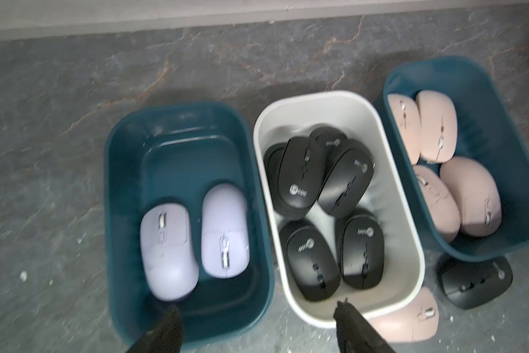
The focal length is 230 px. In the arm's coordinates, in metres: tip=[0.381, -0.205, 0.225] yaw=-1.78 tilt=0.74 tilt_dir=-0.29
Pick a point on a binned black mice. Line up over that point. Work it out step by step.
Binned black mice: at (350, 162)
Where the gripper would land: (248, 278)
Gap right in the picture ≈ 0.119 m
Gap up in the picture ≈ 0.127 m
Picture right, in the arm's axes = (cos(yaw), sin(yaw)) = (cos(-1.78), sin(-1.78)) = (-0.208, -0.978)
Picture up, in the arm's axes = (-sin(yaw), cos(yaw)) = (0.978, -0.208)
Move = gap right × picture right + gap up × picture up = 0.119 × (-0.208, -0.978) + 0.127 × (0.978, -0.208) = (0.099, -0.143) m
New position = tip + move = (0.381, -0.205) + (0.099, -0.143) = (0.480, -0.348) m
Distance to move = √(0.099² + (-0.143)²) = 0.174 m
Already lined up (within 0.02 m)? 0.174 ≥ 0.02, so no
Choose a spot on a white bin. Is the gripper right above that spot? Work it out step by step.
White bin: at (291, 118)
Where the gripper would land: (248, 278)
Gap right in the picture ≈ 0.055 m
Gap up in the picture ≈ 0.194 m
Picture right, in the arm's axes = (cos(yaw), sin(yaw)) = (cos(-1.78), sin(-1.78)) = (-0.208, -0.978)
Picture up, in the arm's axes = (-sin(yaw), cos(yaw)) = (0.978, -0.208)
Move = gap right × picture right + gap up × picture up = 0.055 × (-0.208, -0.978) + 0.194 × (0.978, -0.208) = (0.178, -0.094) m
New position = tip + move = (0.381, -0.205) + (0.178, -0.094) = (0.559, -0.299) m
Distance to move = √(0.178² + (-0.094)²) = 0.201 m
Lined up (within 0.02 m)? 0.201 ≥ 0.02, so no
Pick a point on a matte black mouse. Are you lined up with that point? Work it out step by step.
Matte black mouse: at (359, 238)
Where the gripper would land: (248, 278)
Gap right in the picture ≈ 0.137 m
Gap up in the picture ≈ 0.044 m
Picture right, in the arm's axes = (cos(yaw), sin(yaw)) = (cos(-1.78), sin(-1.78)) = (-0.208, -0.978)
Picture up, in the arm's axes = (-sin(yaw), cos(yaw)) = (0.978, -0.208)
Move = gap right × picture right + gap up × picture up = 0.137 × (-0.208, -0.978) + 0.044 × (0.978, -0.208) = (0.015, -0.143) m
New position = tip + move = (0.381, -0.205) + (0.015, -0.143) = (0.396, -0.348) m
Distance to move = √(0.015² + (-0.143)²) = 0.144 m
Lined up (within 0.02 m)? 0.144 ≥ 0.02, so no
